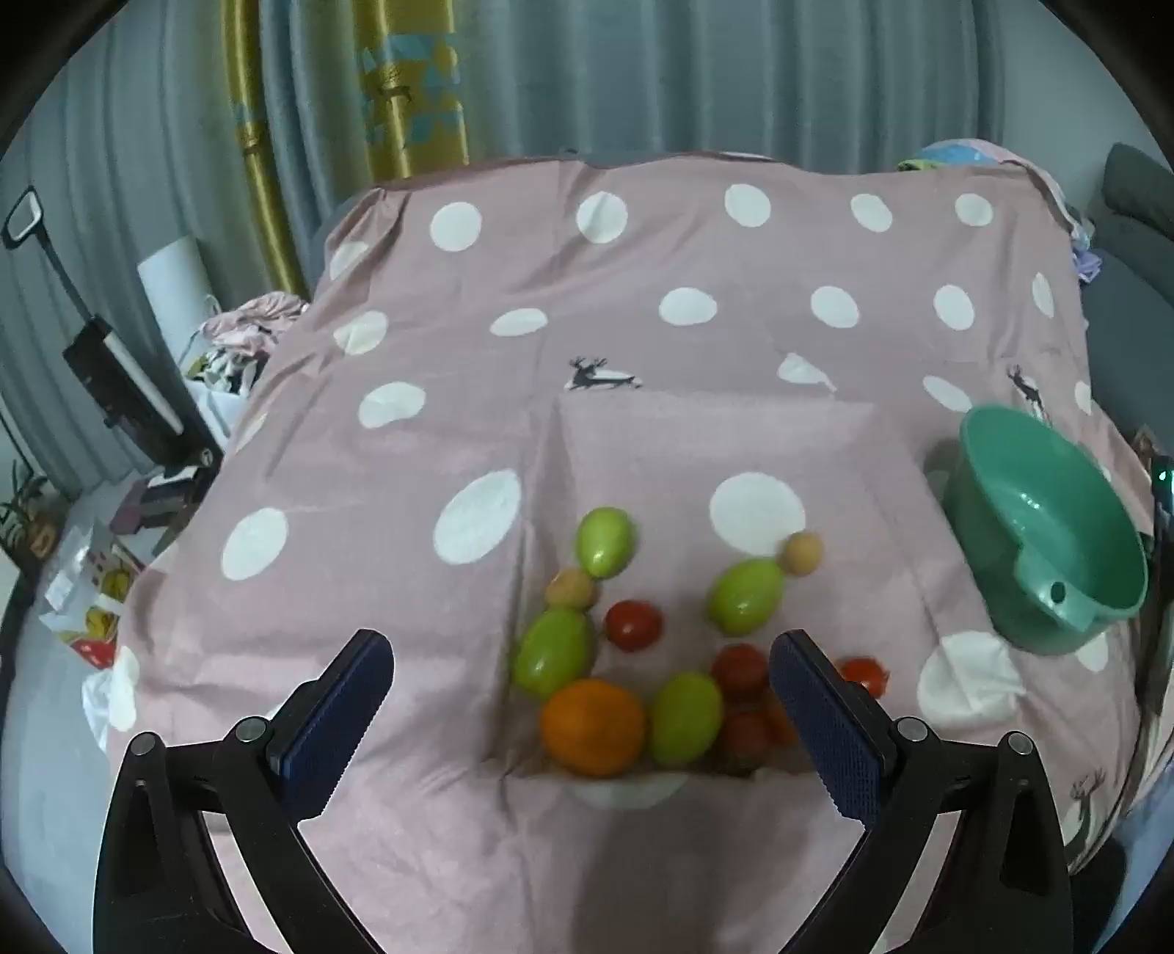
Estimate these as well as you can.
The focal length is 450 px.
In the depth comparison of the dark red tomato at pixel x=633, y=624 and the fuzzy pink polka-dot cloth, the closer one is the dark red tomato.
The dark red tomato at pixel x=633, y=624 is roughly 3.0 cm across.
